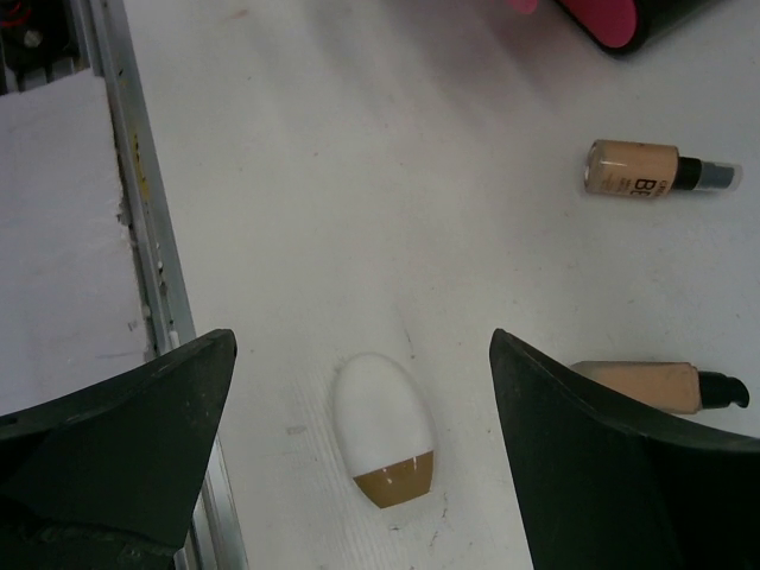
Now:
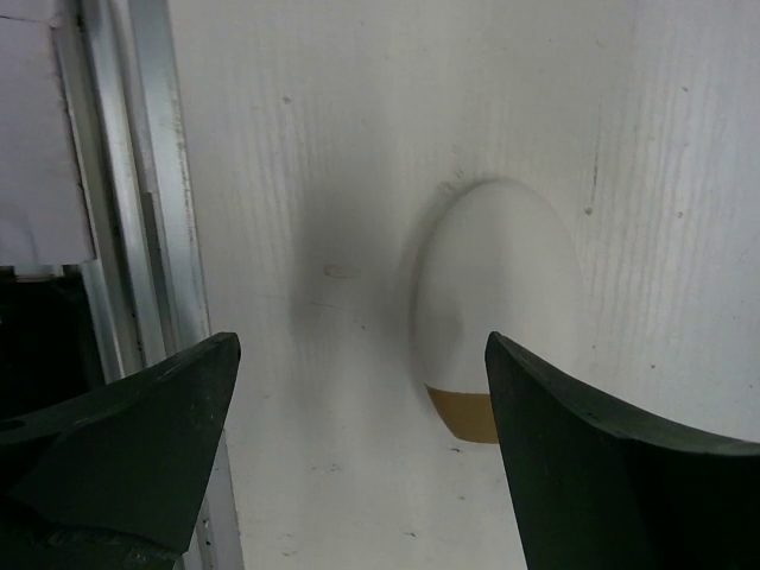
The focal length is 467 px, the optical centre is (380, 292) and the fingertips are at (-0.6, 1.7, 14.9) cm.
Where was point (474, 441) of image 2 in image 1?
[391, 505]
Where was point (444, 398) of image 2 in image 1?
[365, 480]
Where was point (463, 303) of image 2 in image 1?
[362, 423]
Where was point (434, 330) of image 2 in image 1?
[349, 442]
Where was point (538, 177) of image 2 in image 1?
[381, 348]
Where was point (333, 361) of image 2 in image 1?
[303, 487]
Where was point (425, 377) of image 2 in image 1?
[350, 472]
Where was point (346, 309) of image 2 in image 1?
[303, 451]
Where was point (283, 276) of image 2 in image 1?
[266, 442]
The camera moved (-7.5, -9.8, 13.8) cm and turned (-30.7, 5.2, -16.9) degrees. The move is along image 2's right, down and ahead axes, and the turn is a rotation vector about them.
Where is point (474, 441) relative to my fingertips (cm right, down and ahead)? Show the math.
Same point in image 1: (391, 505)
Lens distortion: small
Without the rotation = (391, 505) rotated by (30.7, -5.2, 16.9) degrees = (327, 233)
Disparity in y = 233 - 441 = -208 px
Pixels from centre = 233 - 292 = -59 px
Depth = (focal length × move down - pixels from centre × move ahead) / disparity = (467 × (-9.8) - (-59) × 13.8) / (-208) = (-4576.6 - (-814.2)) / (-208) = -3762.4 / (-208) = 18.1 cm
Right of the camera = (x - centre x) × depth / focal length = (474 - 380) × 18.1 / 467 = 3.6 cm
Down from the camera = (y - centre y) × depth / focal length = (441 - 292) × 18.1 / 467 = 5.8 cm
Offset = (right, down, depth) - fingertips = (3.6, 5.8, 18.1) - (-0.6, 1.7, 14.9) = (4.2, 4.1, 3.2) cm
Between the fingers? no
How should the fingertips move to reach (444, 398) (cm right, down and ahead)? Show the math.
Same point in image 1: (365, 480)
Lens distortion: small
Without the rotation = (365, 480) rotated by (30.7, -5.2, 16.9) degrees = (309, 206)
Disparity in y = 206 - 398 = -192 px
Pixels from centre = 206 - 292 = -86 px
Depth = (focal length × move down - pixels from centre × move ahead) / disparity = (467 × (-9.8) - (-86) × 13.8) / (-192) = (-4576.6 - (-1186.8)) / (-192) = -3389.8 / (-192) = 17.7 cm
Right of the camera = (x - centre x) × depth / focal length = (444 - 380) × 17.7 / 467 = 2.4 cm
Down from the camera = (y - centre y) × depth / focal length = (398 - 292) × 17.7 / 467 = 4.0 cm
Offset = (right, down, depth) - fingertips = (2.4, 4.0, 17.7) - (-0.6, 1.7, 14.9) = (3.0, 2.3, 2.8) cm
Between the fingers? no
